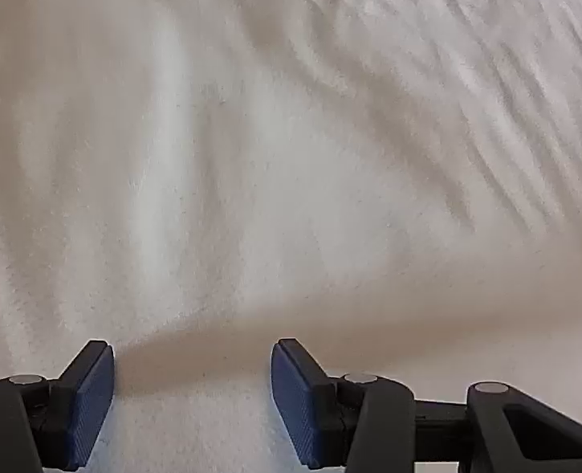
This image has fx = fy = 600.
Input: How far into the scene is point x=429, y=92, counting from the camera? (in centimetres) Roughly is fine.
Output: The depth is 24 centimetres.
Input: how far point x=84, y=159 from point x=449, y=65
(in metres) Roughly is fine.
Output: approx 0.16 metres
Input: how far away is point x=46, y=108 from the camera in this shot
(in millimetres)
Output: Point x=46, y=108 sits about 191 millimetres away.
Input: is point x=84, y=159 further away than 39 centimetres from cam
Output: Nope
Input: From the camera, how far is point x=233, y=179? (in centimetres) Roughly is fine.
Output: Estimated at 20 centimetres.
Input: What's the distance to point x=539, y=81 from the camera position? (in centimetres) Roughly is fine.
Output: Approximately 26 centimetres.
